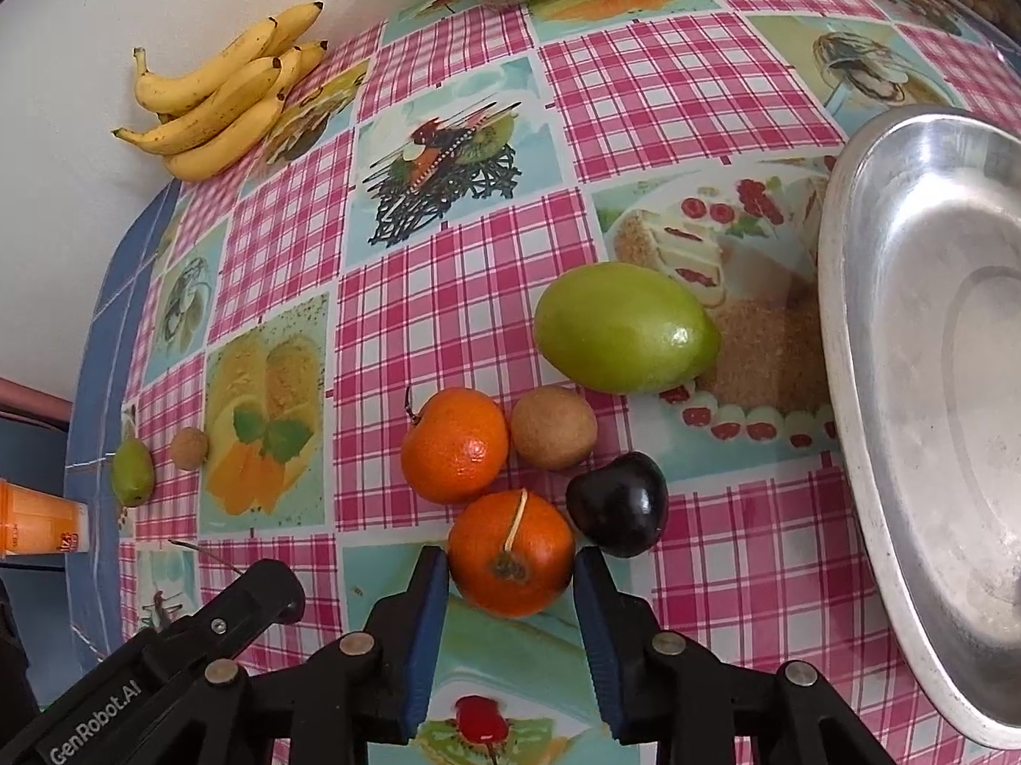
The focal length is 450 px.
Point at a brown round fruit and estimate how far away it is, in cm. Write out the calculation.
Pixel: (554, 427)
Endpoints: (509, 429), (598, 429)
Apparent size = 598 - 509 = 89 px
Physical size: about 2.7 cm
Distance = focal length * physical size / apparent size = 450 * 2.7 / 89 = 13.7 cm
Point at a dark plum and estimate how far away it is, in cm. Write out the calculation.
Pixel: (619, 503)
Endpoints: (578, 529), (666, 487)
Apparent size = sqrt((666 - 578)^2 + (529 - 487)^2) = 98 px
Physical size: about 2.8 cm
Distance = focal length * physical size / apparent size = 450 * 2.8 / 98 = 12.9 cm
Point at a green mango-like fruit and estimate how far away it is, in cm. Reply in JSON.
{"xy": [625, 328], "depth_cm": 11.5}
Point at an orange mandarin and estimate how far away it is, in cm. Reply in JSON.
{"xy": [510, 553], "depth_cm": 11.6}
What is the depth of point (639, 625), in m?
0.08
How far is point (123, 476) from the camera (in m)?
0.24
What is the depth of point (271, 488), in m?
0.20
